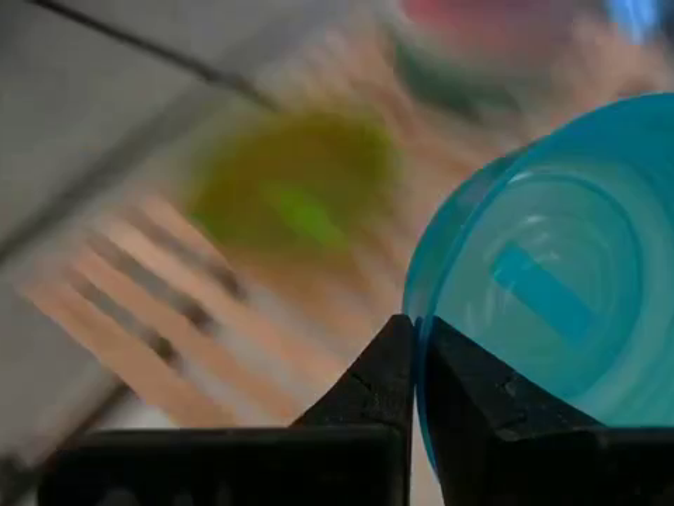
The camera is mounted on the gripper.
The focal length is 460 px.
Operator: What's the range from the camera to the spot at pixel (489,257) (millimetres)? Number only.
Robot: 129
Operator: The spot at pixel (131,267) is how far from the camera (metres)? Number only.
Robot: 0.272
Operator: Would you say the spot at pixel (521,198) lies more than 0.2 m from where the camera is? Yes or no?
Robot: no
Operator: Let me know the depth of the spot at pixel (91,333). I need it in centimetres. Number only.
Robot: 25.1
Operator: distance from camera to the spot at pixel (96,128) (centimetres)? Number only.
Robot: 182.0
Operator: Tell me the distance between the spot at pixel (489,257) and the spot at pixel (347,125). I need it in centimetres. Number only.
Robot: 21.7
